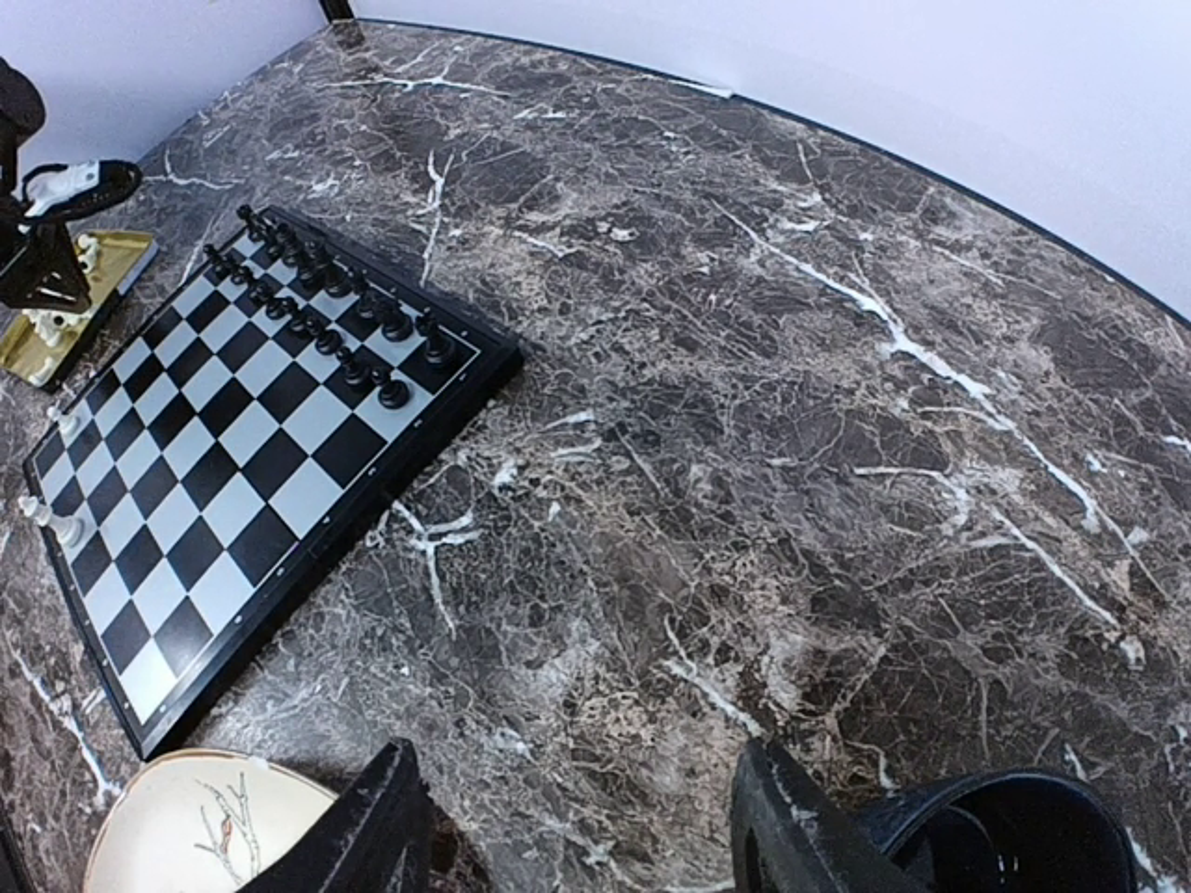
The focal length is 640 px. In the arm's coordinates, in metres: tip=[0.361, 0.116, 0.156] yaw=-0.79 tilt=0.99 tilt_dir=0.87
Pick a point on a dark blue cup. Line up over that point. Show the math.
Dark blue cup: at (1015, 838)
Spot straight below the gripper: (641, 783)
Gap right in the picture ≈ 0.132 m
Gap up in the picture ≈ -0.040 m
Picture right, in the arm's axes = (cos(yaw), sin(yaw)) = (cos(-0.79), sin(-0.79)) = (0.704, -0.710)
Picture up, in the arm's axes = (-sin(yaw), cos(yaw)) = (0.710, 0.704)
Move = gap right · picture right + gap up · picture up = 0.132 · (0.704, -0.710) + (-0.040) · (0.710, 0.704) = (0.065, -0.122) m
New position = tip + move = (0.361, 0.116) + (0.065, -0.122) = (0.426, -0.006) m
Distance to move = √(0.065² + (-0.122)²) = 0.138 m
Lined up to begin with (within 0.02 m)? 0.138 ≥ 0.02, so no
